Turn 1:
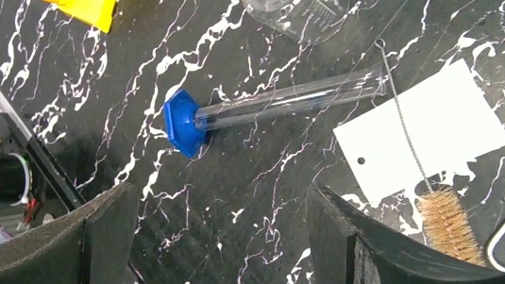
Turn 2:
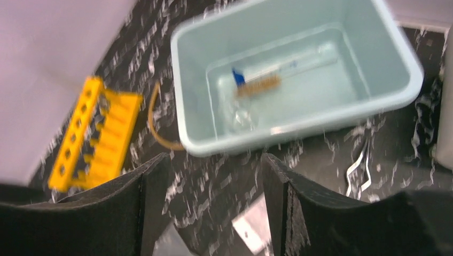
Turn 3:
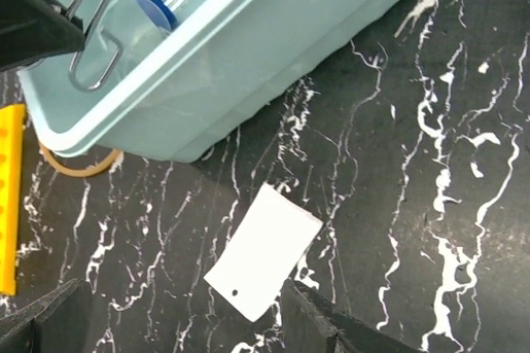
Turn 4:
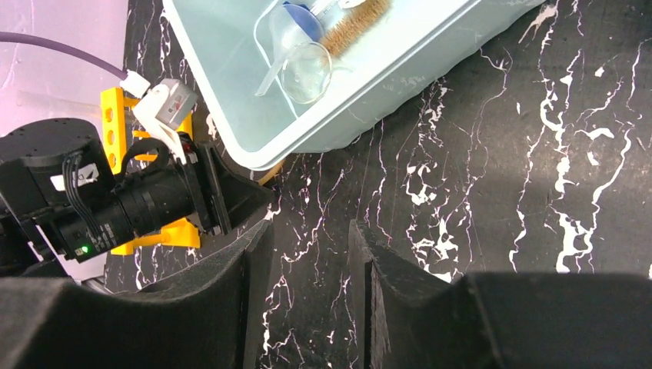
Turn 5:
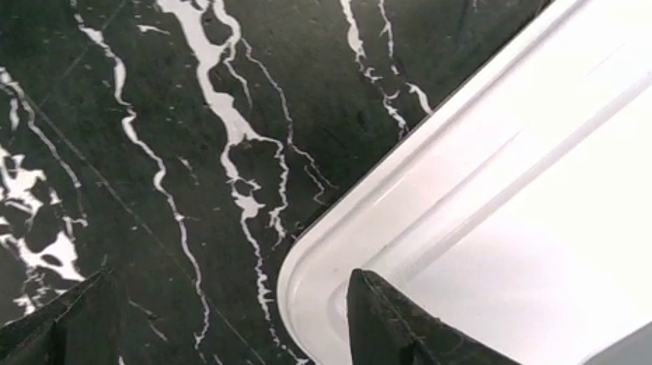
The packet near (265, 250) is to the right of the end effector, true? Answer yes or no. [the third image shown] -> yes
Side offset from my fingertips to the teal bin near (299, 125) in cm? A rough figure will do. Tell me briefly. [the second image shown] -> Roughly 9 centimetres right.
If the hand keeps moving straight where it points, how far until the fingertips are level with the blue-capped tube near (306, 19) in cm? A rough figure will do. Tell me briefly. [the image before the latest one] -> Roughly 28 centimetres.
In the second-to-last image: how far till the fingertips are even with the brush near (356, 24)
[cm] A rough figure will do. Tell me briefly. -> Looks like 27 centimetres.
